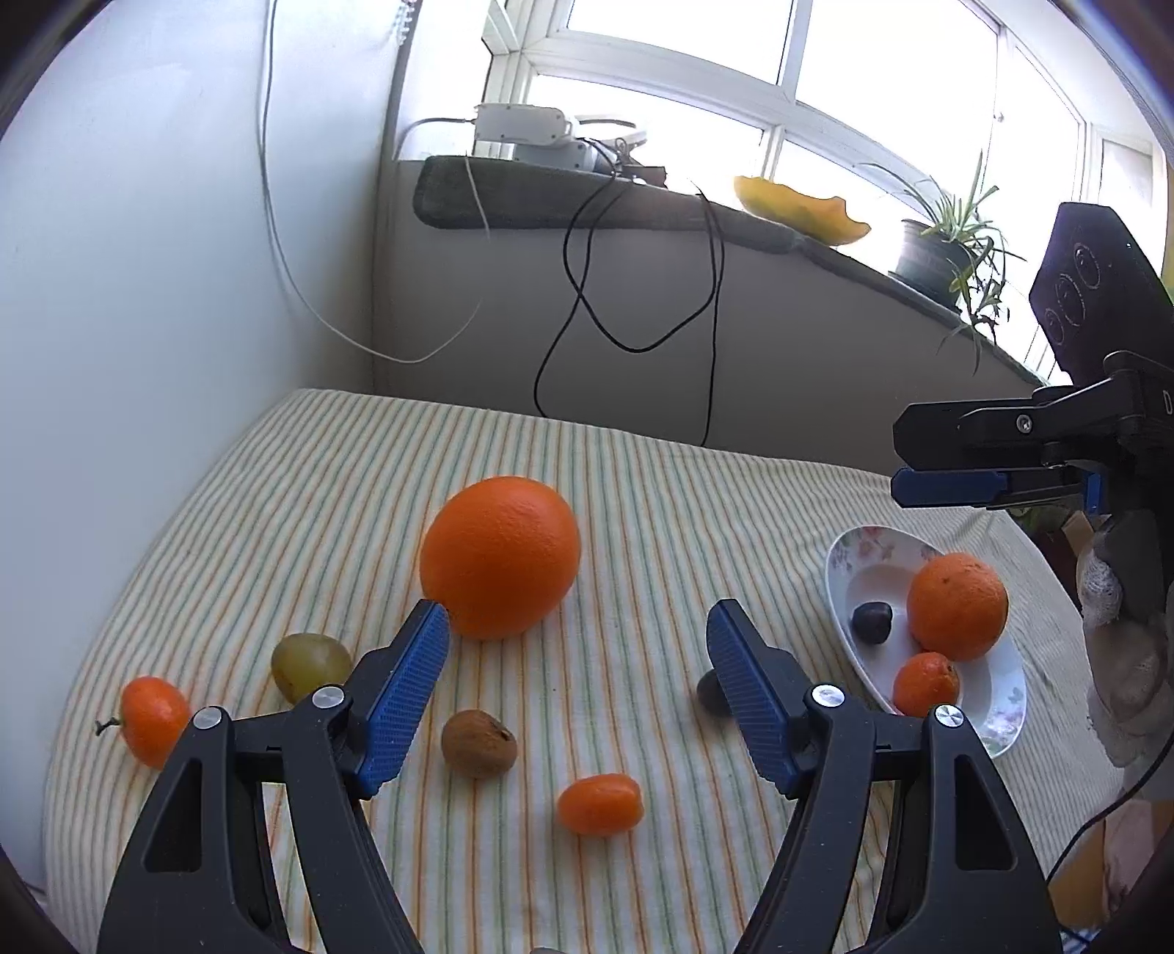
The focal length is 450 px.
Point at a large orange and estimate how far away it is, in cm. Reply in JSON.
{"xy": [501, 556], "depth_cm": 16.4}
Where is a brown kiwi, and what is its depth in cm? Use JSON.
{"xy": [479, 743], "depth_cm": 13.3}
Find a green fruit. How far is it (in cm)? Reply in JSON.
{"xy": [310, 665], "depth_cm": 13.6}
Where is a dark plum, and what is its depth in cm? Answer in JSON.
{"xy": [872, 622], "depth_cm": 20.4}
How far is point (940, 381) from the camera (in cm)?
51.2
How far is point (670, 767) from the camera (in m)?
0.152
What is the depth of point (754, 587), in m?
0.241
